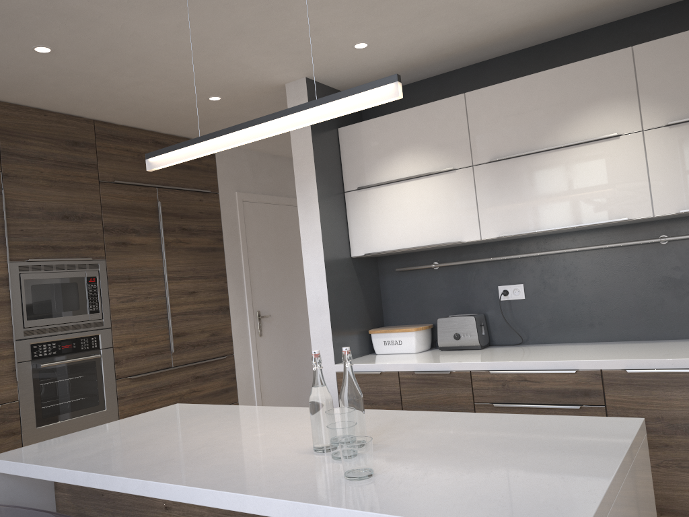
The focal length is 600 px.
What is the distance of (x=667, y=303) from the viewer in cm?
297

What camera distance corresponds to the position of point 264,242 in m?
5.03

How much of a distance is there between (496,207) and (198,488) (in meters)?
2.22

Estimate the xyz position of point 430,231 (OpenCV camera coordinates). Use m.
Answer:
(0.48, -0.15, 3.33)

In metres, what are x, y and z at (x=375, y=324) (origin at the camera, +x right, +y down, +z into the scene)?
(0.19, 0.41, 3.77)

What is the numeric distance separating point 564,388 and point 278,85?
228 centimetres

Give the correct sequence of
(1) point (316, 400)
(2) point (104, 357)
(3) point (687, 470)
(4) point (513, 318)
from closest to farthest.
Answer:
(1) point (316, 400) < (3) point (687, 470) < (4) point (513, 318) < (2) point (104, 357)

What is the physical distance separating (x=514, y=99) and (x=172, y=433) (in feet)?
7.45

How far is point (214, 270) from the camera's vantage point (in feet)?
14.8

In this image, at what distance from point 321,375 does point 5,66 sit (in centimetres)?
237

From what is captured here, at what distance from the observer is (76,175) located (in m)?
3.64

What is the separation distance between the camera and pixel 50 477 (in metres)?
1.72

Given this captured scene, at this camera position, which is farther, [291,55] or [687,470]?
[291,55]

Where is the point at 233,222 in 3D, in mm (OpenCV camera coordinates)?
(-881, -287, 4750)

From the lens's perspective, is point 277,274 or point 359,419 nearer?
point 359,419

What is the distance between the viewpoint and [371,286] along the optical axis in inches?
149

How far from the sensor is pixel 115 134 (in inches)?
154

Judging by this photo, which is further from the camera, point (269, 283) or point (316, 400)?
point (269, 283)

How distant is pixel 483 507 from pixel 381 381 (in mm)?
2097

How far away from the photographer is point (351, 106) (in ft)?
5.28

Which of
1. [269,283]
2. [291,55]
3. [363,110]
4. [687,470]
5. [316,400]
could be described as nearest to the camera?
[316,400]

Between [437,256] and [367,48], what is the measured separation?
4.24ft

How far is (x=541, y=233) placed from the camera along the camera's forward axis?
3.09 meters
